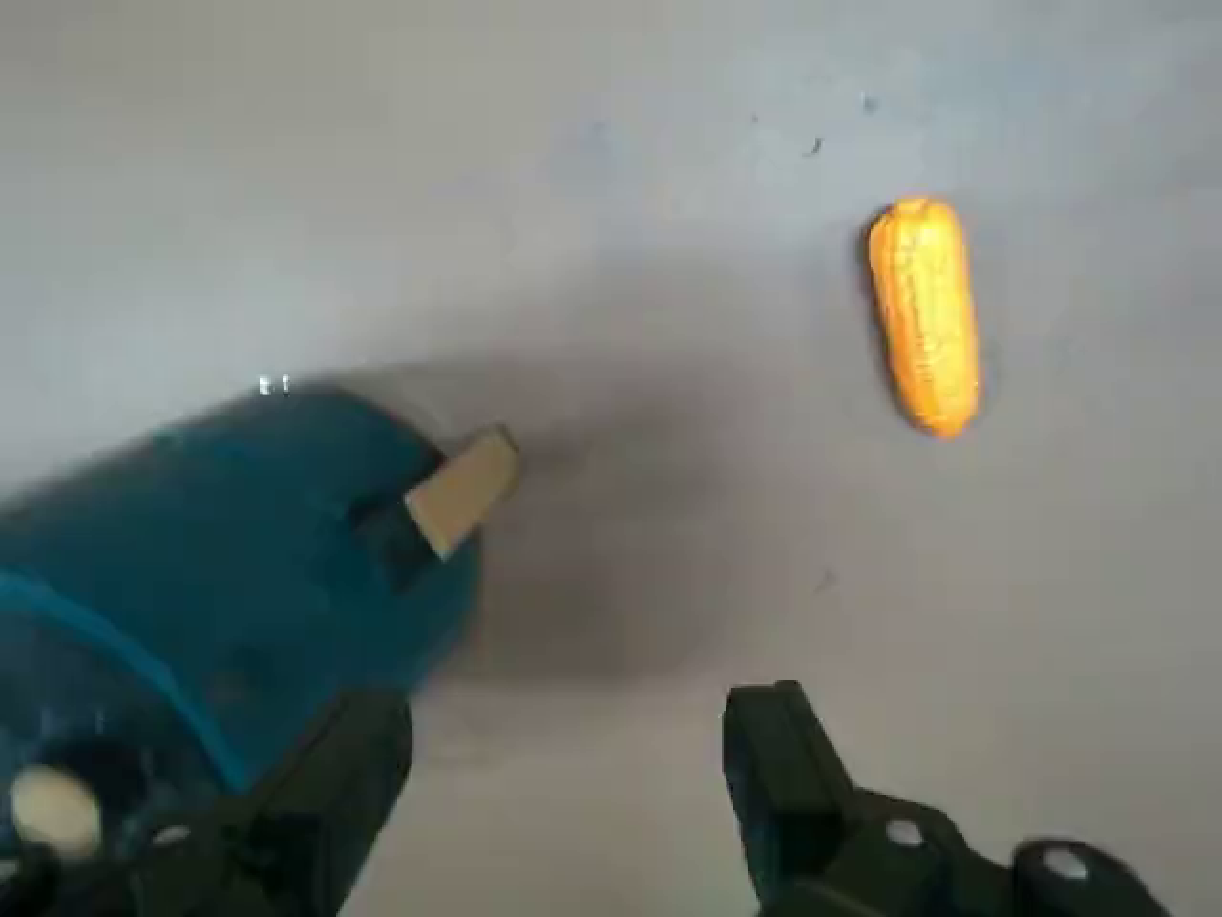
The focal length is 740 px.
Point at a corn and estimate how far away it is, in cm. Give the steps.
Location: (919, 249)
Edge pixels: (909, 198), (943, 437)
Span in pixels = √((943 − 909)² + (437 − 198)²) = 241 px
Actual span ≈ 13.3 cm
Distance from the camera = focal length × actual span ÷ span in pixels = 740 × 13.3 ÷ 241 = 40.8 cm
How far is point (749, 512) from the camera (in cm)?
47.6
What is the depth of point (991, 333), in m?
0.425
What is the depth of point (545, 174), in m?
0.427
